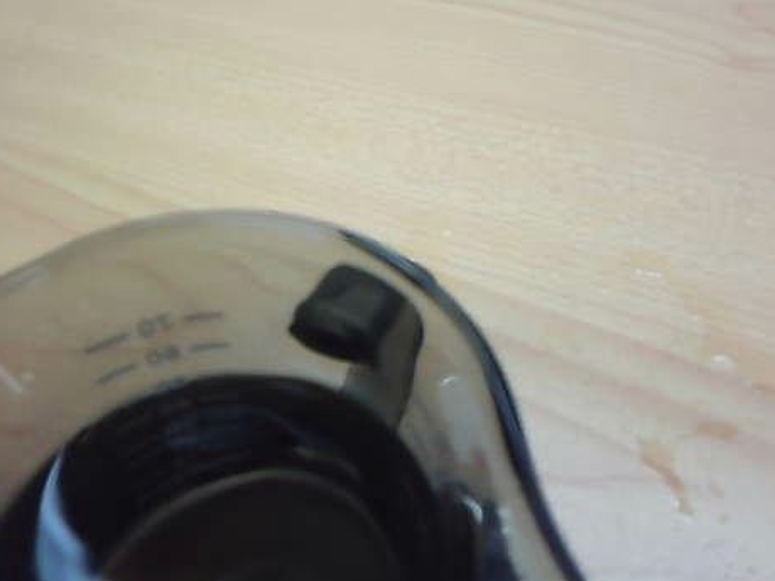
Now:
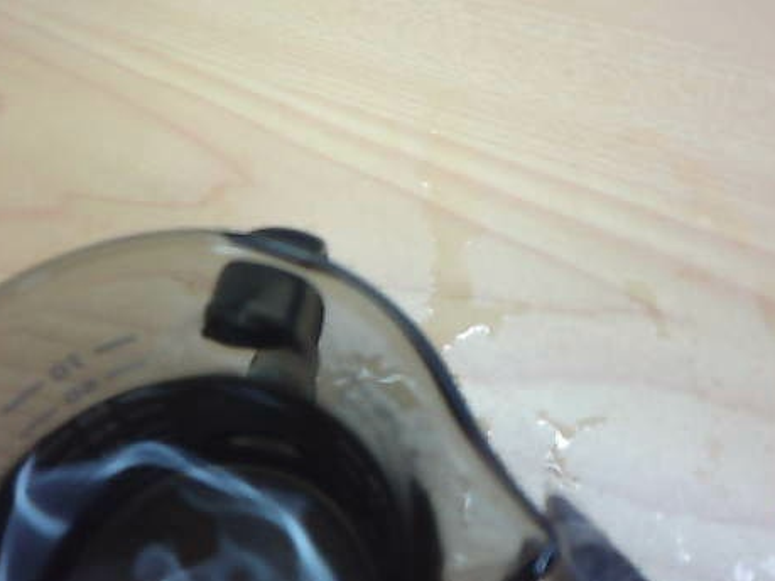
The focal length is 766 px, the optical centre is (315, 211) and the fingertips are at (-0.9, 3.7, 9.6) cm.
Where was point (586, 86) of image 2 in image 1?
[576, 204]
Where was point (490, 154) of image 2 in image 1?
[473, 285]
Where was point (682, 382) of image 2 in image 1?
[714, 574]
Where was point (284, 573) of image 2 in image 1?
out of view
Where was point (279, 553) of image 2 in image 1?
out of view
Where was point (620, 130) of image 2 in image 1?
[617, 254]
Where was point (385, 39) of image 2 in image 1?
[357, 158]
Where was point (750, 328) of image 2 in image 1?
out of view
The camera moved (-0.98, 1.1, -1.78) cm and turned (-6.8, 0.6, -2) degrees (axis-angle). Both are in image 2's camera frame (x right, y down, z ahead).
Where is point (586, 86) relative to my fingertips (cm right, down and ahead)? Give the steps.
Same point in image 1: (576, 204)
Lens distortion: small
Without the rotation = (576, 204) rotated by (6.8, -0.6, 2) degrees = (571, 122)
Shift in y = 122 − 86 = 36 px
Pixels from centre = 122 − 211 = -89 px
Depth = (focal length × move down − pixels from centre × move ahead) / shift = (766 × 1.1 − (-89) × (-1.78)) / 36 = (842.6 − 158.42) / 36 = 684.18 / 36 = 19.0 cm
Right of the camera = (x − centre x) × depth / focal length = (586 − 315) × 19.0 / 766 = 6.7 cm
Down from the camera = (y − centre y) × depth / focal length = (86 − 211) × 19.0 / 766 = -3.1 cm
From the fingertips = (right, down, depth) − fingertips = (6.7, -3.1, 19.0) − (-0.9, 3.7, 9.6) = (7.6, -6.8, 9.4) cm
Between the fingers? no
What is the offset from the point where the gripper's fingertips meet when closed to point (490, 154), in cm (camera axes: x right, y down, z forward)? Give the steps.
Same point in image 1: (473, 285)
Lens distortion: small
Without the rotation = (473, 285) rotated by (6.8, -0.6, 2) degrees = (463, 199)
Shift in y = 199 − 154 = 45 px
Pixels from centre = 199 − 211 = -12 px
Depth = (focal length × move down − pixels from centre × move ahead) / shift = (766 × 1.1 − (-12) × (-1.78)) / 45 = (842.6 − 21.36) / 45 = 821.24 / 45 = 18.2 cm
Right of the camera = (x − centre x) × depth / focal length = (490 − 315) × 18.2 / 766 = 4.2 cm
Down from the camera = (y − centre y) × depth / focal length = (154 − 211) × 18.2 / 766 = -1.4 cm
From the fingertips = (right, down, depth) − fingertips = (4.2, -1.4, 18.2) − (-0.9, 3.7, 9.6) = (5.1, -5.1, 8.6) cm
Between the fingers? no
